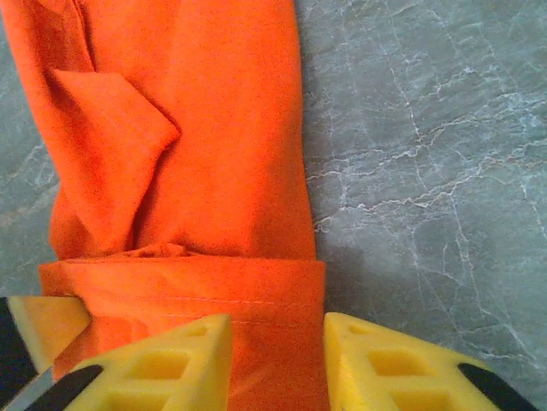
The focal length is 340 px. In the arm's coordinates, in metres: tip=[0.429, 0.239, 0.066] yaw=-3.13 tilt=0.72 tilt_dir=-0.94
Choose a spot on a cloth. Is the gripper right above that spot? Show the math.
Cloth: pixel (166, 103)
Spot straight below the gripper: (309, 312)
Error right in the picture ≈ -0.076 m
Error up in the picture ≈ 0.092 m
Picture right, in the arm's axes = (cos(yaw), sin(yaw)) = (cos(-3.13), sin(-3.13)) = (-1.000, -0.012)
Picture up, in the arm's axes = (-sin(yaw), cos(yaw)) = (0.012, -1.000)
Move = error right * picture right + error up * picture up = -0.076 * (-1.000, -0.012) + 0.092 * (0.012, -1.000) = (0.077, -0.091) m
Goal = tip + move = (0.429, 0.239) + (0.077, -0.091) = (0.506, 0.148) m
Length of the move = sqrt(0.077^2 + (-0.091)^2) = 0.119 m
Lined up (within 0.02 m)? 0.119 >= 0.02, so no
